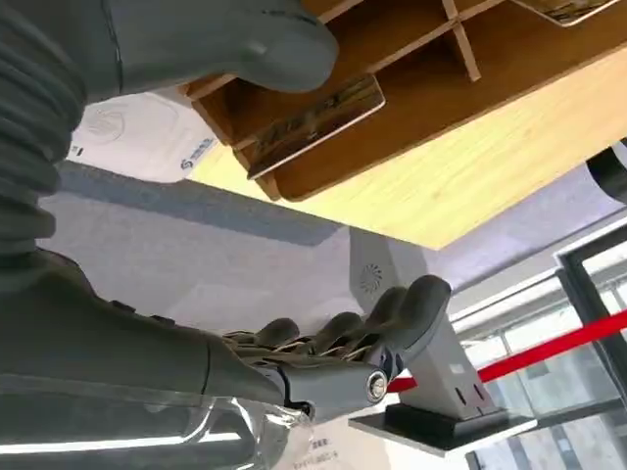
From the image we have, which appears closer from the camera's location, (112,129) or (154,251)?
(112,129)

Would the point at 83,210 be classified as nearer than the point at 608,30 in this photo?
No

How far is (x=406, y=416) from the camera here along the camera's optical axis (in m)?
1.058

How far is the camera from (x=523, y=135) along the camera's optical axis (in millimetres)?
424

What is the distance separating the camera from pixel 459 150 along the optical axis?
1.386ft

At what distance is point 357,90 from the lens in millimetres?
160

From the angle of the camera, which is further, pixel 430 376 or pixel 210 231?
pixel 210 231

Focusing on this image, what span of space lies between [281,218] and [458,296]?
170.5cm

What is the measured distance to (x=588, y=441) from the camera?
2486 mm

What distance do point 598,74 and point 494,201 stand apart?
198 millimetres

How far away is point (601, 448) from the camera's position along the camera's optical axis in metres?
2.430

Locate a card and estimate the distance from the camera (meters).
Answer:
(314, 121), 0.162 meters

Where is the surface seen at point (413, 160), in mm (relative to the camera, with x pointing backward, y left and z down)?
(-421, -101, -75)

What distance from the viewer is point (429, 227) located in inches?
22.03

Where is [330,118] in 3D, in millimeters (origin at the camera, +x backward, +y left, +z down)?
(-155, -6, -42)

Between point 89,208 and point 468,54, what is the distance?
158.9cm

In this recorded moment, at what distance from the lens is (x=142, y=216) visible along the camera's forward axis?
1.605m

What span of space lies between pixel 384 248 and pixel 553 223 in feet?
5.072
